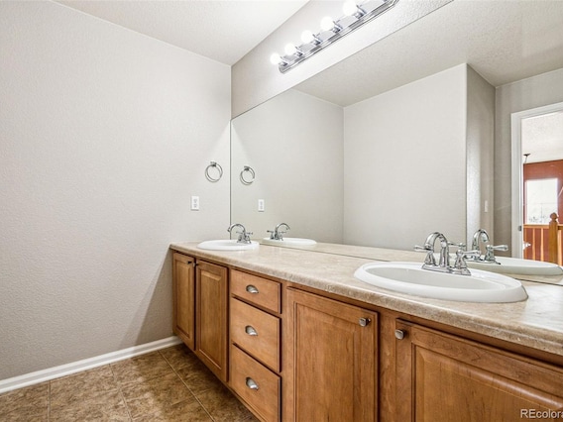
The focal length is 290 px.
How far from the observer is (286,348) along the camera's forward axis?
1.16 metres

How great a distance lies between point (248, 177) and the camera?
244cm

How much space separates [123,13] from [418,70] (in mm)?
1912

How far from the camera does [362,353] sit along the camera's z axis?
0.89 m

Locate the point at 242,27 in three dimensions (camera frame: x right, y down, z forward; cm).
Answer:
(-29, -134, 207)

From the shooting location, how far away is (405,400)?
2.57ft

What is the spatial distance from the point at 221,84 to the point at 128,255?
1.65 m

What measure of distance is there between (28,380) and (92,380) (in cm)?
36

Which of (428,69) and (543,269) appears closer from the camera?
(543,269)

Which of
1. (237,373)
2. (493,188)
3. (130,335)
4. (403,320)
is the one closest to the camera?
(403,320)

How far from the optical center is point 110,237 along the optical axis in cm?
196

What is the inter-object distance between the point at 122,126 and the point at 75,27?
2.20ft

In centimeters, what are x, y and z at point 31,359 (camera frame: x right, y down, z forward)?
(-154, 91, 168)

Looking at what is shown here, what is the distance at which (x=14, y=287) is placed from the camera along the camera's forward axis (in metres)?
1.62

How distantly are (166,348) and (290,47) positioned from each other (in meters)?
2.39

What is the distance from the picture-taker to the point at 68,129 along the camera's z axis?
1.81 metres

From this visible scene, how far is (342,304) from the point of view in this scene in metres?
0.95

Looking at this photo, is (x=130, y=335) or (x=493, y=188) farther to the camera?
(x=130, y=335)

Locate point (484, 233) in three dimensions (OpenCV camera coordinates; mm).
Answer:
(780, 86, 1145)

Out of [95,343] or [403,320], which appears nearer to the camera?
[403,320]

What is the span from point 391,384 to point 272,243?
139 centimetres

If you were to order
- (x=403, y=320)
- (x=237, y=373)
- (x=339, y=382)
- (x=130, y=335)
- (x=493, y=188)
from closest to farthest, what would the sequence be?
(x=403, y=320), (x=339, y=382), (x=493, y=188), (x=237, y=373), (x=130, y=335)

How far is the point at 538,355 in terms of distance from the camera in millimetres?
602
